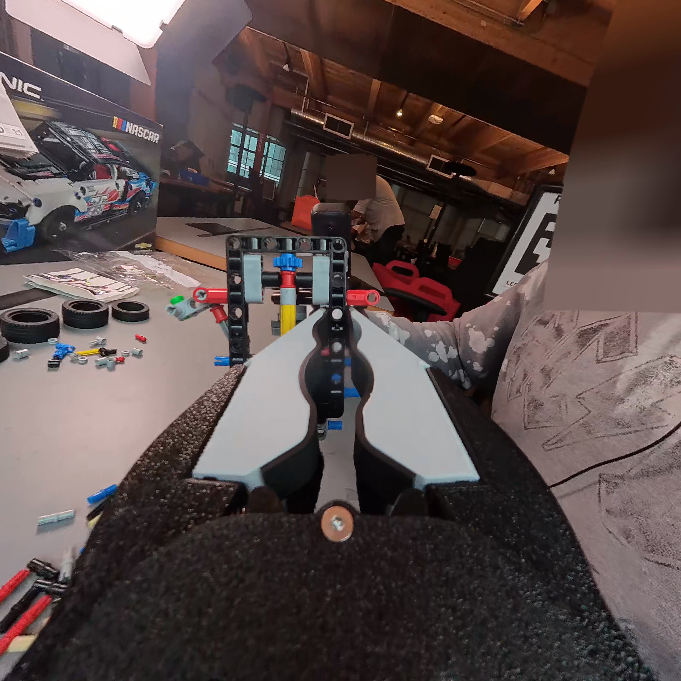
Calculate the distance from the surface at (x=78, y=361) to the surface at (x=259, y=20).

4411 mm.

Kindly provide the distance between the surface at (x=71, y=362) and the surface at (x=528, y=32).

4663 mm.

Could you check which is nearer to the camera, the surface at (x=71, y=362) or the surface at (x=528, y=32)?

The surface at (x=71, y=362).

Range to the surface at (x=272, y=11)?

2986 mm.

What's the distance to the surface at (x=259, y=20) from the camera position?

3024 mm.

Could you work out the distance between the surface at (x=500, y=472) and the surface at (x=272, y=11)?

4599 mm.

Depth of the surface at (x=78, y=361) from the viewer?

294 mm.

